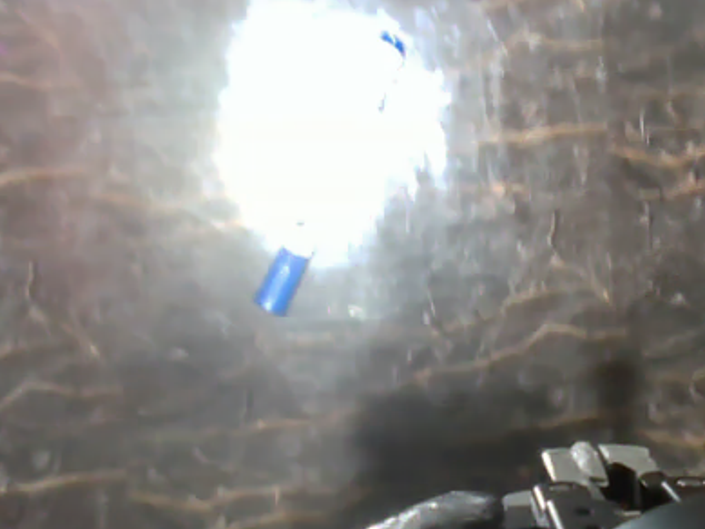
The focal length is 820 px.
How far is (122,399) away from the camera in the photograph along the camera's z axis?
41.4cm

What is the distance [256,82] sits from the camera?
40.9 centimetres

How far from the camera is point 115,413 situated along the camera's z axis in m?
0.414

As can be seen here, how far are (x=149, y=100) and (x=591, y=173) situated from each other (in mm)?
219

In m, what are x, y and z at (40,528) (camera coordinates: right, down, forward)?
(-0.149, 0.127, 0.415)

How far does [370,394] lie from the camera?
0.413m

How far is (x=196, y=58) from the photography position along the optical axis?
16.08 inches

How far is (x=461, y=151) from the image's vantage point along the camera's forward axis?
1.342ft

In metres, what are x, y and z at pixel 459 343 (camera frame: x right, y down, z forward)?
(0.054, 0.040, 0.412)

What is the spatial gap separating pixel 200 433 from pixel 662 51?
0.301 metres

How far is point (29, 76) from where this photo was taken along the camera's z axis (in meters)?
0.409

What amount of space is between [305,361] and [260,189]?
0.088 meters

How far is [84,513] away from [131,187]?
0.523 feet

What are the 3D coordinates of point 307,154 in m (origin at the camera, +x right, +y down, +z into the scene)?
(-0.022, -0.054, 0.410)

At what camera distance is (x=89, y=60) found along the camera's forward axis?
40.9 cm

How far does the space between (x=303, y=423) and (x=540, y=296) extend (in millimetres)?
136

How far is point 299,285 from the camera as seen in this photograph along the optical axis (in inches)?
16.20

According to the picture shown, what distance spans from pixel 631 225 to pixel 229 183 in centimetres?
20.3
